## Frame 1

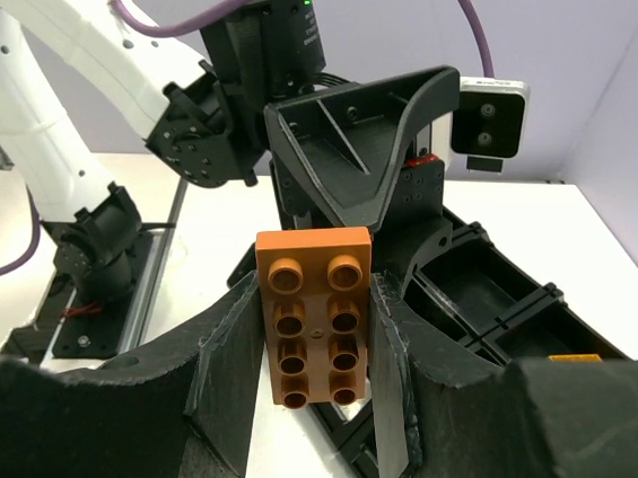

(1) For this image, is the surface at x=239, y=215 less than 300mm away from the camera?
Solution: No.
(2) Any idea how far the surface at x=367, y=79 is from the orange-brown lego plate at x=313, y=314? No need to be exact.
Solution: About 628mm.
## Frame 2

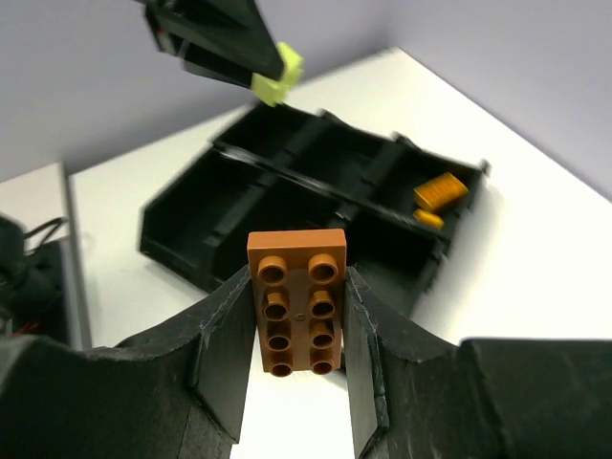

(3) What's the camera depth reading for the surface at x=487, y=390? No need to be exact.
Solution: Roughly 31mm from the viewpoint.
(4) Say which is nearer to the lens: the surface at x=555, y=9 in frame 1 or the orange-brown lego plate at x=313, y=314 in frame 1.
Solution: Looks like the orange-brown lego plate at x=313, y=314 in frame 1.
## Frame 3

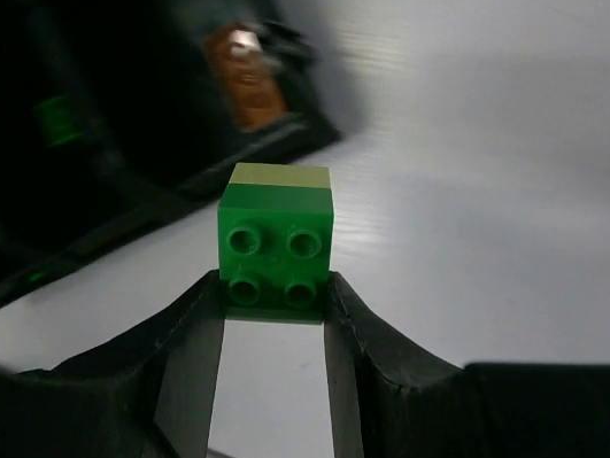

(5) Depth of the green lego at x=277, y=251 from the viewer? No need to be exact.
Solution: It's 129mm away.
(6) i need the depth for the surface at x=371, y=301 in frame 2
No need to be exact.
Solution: Approximately 103mm.
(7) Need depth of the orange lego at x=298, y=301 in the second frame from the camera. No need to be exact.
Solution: 134mm, roughly.
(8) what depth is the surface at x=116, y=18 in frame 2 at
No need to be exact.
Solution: The surface at x=116, y=18 in frame 2 sits about 570mm away.
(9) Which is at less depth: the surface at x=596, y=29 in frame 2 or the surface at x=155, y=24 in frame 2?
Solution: The surface at x=155, y=24 in frame 2.
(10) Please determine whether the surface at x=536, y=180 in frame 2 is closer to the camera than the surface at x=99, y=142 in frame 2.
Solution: Yes.
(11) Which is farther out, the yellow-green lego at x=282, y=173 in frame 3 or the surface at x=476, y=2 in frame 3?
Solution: The farther one is the surface at x=476, y=2 in frame 3.
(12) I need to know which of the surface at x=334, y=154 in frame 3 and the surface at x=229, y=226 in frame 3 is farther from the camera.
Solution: It would be the surface at x=334, y=154 in frame 3.
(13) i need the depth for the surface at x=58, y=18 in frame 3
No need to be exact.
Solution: The depth is 260mm.
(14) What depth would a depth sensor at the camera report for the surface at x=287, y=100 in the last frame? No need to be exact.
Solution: Roughly 243mm.
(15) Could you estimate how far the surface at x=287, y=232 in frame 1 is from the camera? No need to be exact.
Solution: 129mm, roughly.
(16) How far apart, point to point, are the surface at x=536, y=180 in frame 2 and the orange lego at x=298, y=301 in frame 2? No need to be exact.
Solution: Best guess: 537mm.
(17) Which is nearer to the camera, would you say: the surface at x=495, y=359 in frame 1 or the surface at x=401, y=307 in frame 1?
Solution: The surface at x=401, y=307 in frame 1 is closer to the camera.
